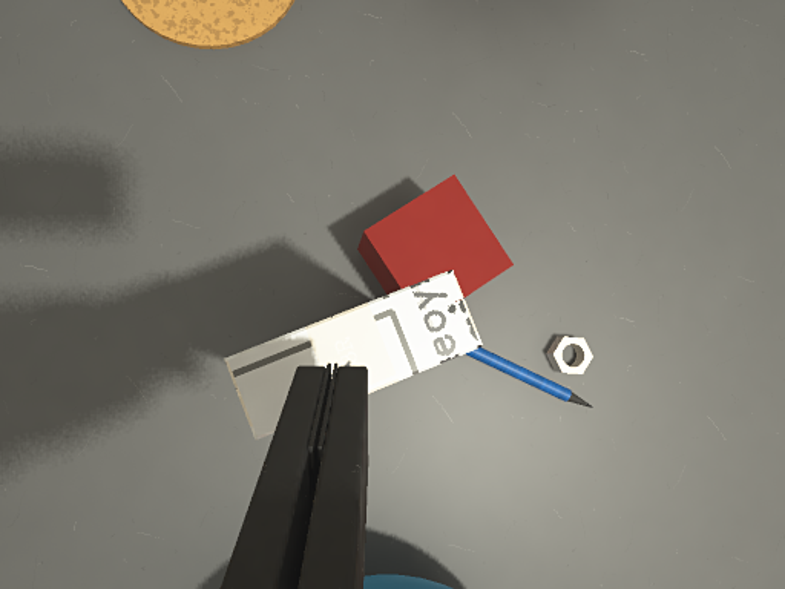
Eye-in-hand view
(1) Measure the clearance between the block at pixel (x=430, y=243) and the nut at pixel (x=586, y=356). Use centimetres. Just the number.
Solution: 5.2
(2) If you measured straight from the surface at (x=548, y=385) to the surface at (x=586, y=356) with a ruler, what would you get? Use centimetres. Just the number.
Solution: 2.6
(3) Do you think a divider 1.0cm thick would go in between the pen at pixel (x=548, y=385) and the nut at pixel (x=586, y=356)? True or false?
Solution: False
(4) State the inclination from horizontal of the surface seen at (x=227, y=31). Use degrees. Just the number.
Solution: 0
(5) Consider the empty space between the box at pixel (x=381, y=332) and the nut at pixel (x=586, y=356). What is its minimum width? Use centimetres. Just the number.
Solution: 8.1
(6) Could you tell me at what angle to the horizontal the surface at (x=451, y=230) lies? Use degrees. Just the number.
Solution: 0
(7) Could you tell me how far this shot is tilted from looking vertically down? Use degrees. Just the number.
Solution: 8
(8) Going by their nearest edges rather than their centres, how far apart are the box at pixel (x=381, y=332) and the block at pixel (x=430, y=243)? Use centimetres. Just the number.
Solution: 0.4
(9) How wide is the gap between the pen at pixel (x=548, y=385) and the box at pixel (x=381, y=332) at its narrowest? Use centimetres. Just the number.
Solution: 1.6
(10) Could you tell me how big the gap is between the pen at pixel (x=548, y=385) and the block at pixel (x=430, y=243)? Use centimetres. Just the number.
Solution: 0.7
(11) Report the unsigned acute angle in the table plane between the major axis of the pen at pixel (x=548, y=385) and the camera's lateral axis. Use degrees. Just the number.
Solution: 25
